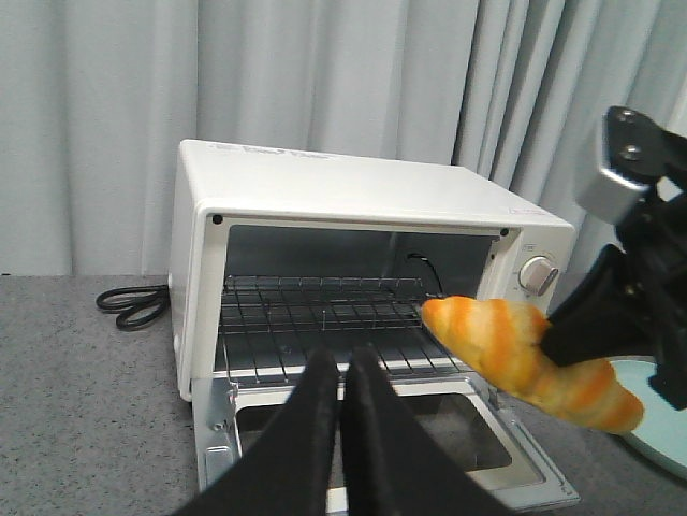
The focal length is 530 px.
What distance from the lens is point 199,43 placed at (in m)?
0.628

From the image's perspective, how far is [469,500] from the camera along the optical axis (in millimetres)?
63

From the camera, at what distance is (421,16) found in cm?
70.5

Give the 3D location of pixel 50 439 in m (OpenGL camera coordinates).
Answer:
(-0.232, -0.160, -0.423)

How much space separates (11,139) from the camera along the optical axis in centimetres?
58.0

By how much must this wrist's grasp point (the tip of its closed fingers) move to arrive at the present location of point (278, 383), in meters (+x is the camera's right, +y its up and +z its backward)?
(-0.057, -0.095, -0.349)

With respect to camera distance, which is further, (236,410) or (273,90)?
(273,90)

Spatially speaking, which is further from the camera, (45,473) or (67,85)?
(67,85)

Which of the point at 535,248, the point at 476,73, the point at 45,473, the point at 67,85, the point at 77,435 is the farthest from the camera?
the point at 476,73

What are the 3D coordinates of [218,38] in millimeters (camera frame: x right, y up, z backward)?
(-151, 239, -641)

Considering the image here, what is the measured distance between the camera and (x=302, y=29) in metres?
0.664

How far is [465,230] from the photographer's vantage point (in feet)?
1.566

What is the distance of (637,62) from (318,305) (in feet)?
2.095

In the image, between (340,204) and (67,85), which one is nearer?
(340,204)

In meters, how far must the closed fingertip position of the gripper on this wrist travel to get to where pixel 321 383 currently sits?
0.024

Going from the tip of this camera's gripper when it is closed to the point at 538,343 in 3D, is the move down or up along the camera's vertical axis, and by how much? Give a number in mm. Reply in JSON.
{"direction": "down", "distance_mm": 31}

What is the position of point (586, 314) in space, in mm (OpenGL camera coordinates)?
(131, -42, -288)

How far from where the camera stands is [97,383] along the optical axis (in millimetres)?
490

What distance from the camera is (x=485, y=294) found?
517 millimetres

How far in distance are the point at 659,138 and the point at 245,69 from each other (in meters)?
0.511

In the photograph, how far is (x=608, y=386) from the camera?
1.031 ft

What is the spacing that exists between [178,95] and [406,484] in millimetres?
617

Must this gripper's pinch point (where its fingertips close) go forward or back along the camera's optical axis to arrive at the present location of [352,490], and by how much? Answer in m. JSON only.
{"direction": "back", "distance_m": 0.033}

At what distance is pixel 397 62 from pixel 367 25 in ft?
0.200

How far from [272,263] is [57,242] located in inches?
10.08

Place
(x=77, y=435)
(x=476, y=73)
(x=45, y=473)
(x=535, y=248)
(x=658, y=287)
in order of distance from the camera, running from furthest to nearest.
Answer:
(x=476, y=73), (x=535, y=248), (x=77, y=435), (x=45, y=473), (x=658, y=287)

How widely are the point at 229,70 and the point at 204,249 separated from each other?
1.109ft
